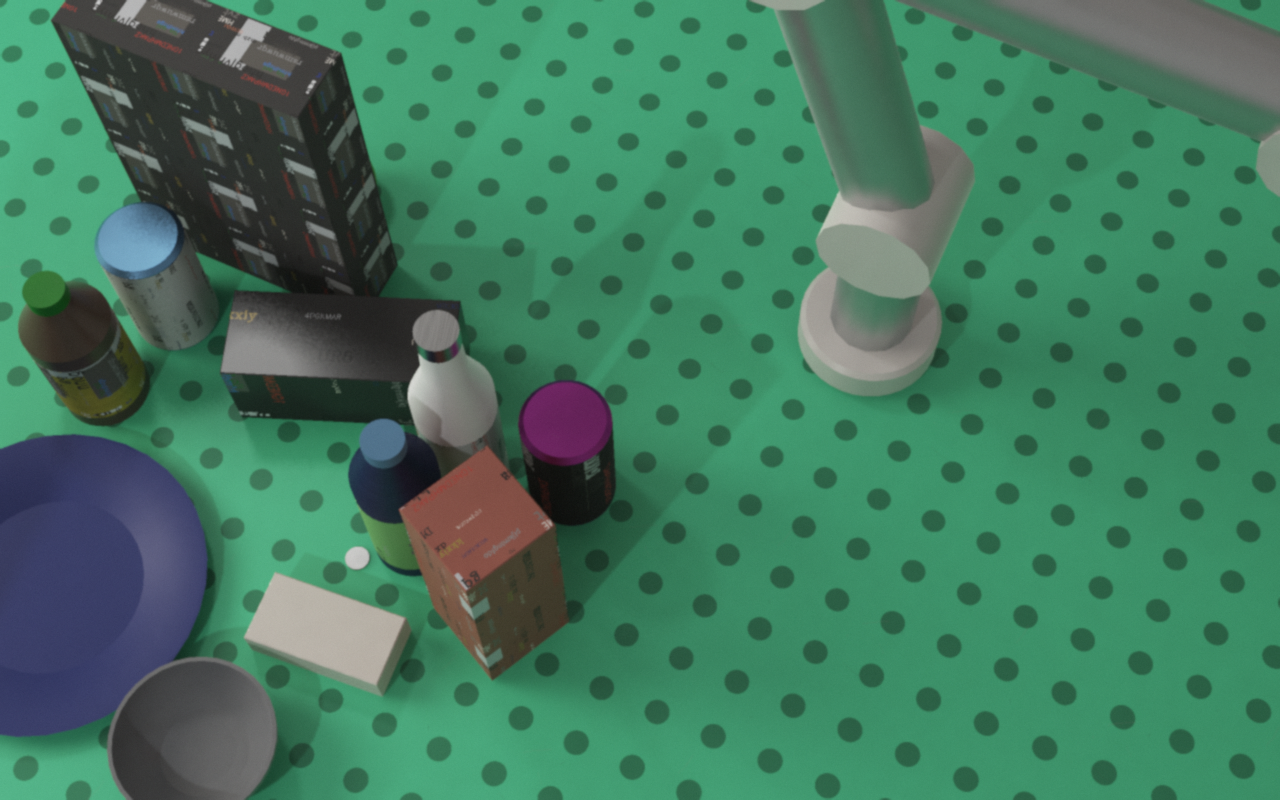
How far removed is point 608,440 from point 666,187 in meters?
0.307

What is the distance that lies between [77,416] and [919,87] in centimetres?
73.8

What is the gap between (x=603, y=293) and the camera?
1.400 m

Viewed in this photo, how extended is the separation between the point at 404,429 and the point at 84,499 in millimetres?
245

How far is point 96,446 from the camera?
4.357 feet

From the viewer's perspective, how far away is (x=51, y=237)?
1.427 metres

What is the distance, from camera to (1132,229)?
4.663 ft

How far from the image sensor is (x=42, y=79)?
149.5cm

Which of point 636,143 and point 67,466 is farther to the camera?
point 636,143

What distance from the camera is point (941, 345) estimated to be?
137.7cm

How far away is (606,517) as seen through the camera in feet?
4.320

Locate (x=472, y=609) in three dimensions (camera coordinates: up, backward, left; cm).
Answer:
(-13.4, -112.0, 10.7)

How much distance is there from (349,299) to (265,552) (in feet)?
0.654

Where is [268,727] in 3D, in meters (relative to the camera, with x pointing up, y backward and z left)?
(-0.230, -1.226, 0.260)

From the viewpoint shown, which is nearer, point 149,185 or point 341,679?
point 341,679

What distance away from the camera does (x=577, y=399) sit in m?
1.224

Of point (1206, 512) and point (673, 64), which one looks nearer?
point (1206, 512)

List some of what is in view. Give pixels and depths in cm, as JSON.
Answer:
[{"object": "can", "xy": [157, 275], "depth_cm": 127.7}, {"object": "bottle", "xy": [452, 395], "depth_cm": 117.2}]
